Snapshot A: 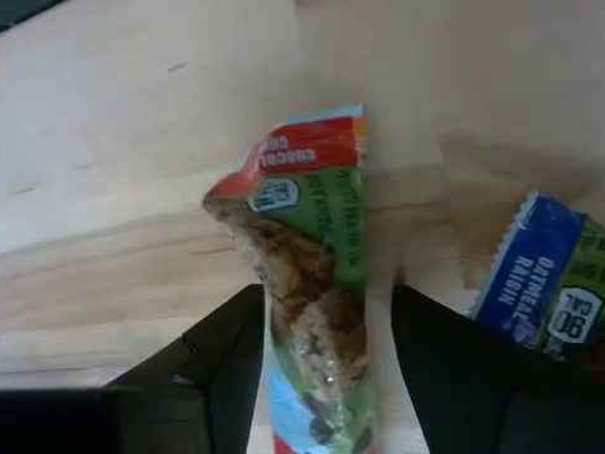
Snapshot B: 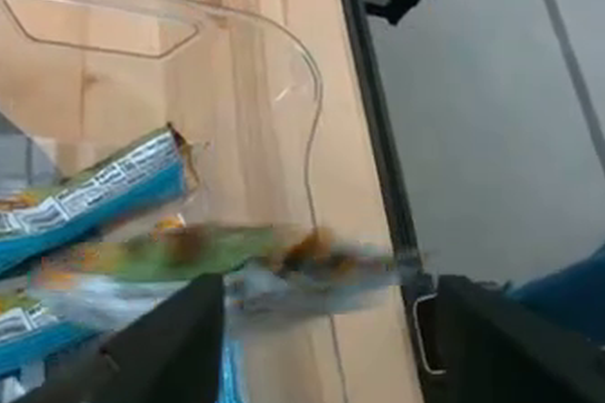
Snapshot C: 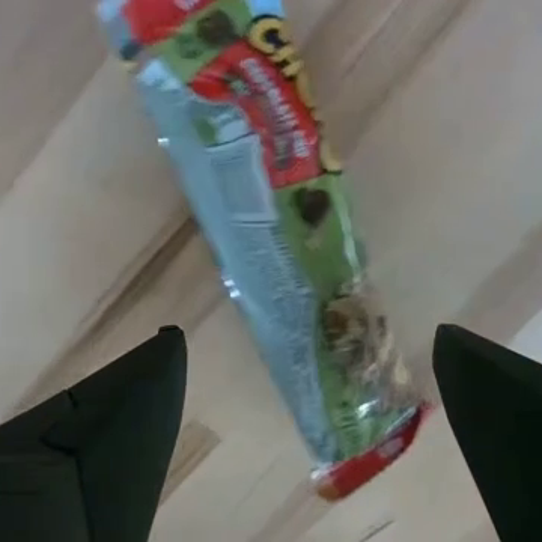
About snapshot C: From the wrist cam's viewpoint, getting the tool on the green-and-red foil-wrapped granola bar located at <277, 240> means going up.
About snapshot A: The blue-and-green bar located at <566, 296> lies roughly 53 millimeters from the fingertips.
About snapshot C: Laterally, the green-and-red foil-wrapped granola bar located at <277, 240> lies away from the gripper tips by 10 millimeters to the left.
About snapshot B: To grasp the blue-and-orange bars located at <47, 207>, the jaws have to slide left.
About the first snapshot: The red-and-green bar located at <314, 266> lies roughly 19 millimeters from the fingertips.
